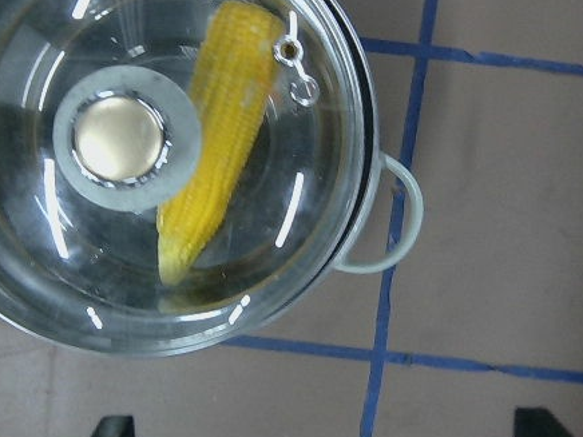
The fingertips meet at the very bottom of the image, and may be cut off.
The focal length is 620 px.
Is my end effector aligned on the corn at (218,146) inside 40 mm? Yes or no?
no
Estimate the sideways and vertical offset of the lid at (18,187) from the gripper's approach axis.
16.6 cm to the left and 4.6 cm up
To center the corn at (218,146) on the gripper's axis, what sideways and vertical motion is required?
4.7 cm to the left and 7.1 cm up
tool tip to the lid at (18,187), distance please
27.6 cm
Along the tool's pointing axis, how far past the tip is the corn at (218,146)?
22.1 cm
